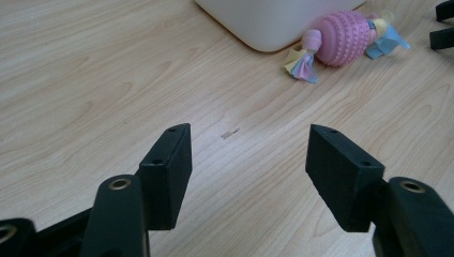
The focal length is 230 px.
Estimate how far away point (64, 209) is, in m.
0.177
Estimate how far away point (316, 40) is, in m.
0.242
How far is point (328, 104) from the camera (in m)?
0.244
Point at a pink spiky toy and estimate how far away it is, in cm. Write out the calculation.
Pixel: (346, 34)
Opposite edges: (283, 62), (388, 24)
Apparent span = √((388 - 283)² + (62 - 24)²) = 112 px
Actual span ≈ 11.7 cm
Depth = focal length × actual span / apparent span = 230 × 11.7 / 112 = 24.0 cm
